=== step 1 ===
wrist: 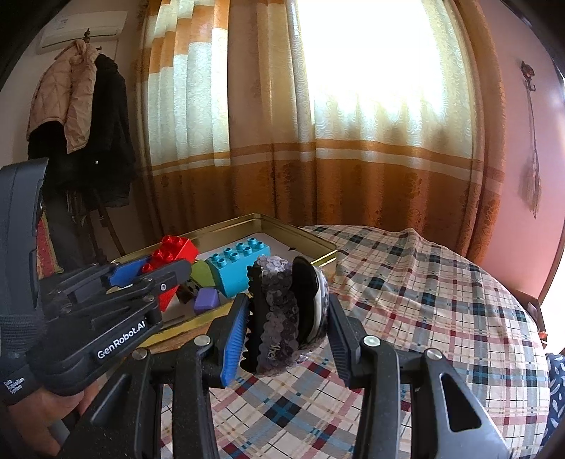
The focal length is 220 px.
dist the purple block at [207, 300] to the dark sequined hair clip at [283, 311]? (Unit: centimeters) 11.3
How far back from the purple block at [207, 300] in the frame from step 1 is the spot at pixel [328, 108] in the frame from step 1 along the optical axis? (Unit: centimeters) 38.7
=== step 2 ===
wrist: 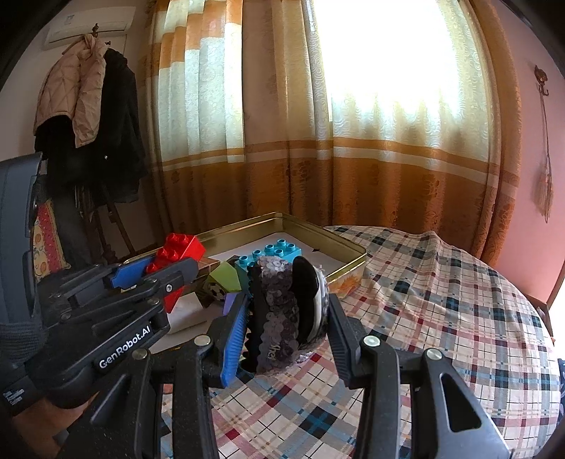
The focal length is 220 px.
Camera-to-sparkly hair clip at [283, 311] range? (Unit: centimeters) 10.7
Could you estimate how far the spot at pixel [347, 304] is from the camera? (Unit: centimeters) 25.2
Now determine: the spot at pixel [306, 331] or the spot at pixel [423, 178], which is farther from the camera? spot at pixel [423, 178]
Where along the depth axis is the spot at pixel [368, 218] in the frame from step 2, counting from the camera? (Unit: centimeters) 68.6
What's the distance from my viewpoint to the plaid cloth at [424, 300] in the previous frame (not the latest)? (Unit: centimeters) 23.8
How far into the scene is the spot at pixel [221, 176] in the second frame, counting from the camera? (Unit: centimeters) 97.7
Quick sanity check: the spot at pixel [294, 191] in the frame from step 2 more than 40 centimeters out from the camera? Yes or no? yes
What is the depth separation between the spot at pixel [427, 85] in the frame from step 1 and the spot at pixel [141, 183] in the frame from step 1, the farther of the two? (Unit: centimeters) 91.9
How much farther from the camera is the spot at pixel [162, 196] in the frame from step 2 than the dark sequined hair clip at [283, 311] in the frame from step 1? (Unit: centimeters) 124.5
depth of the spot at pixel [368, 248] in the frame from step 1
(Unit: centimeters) 37.1
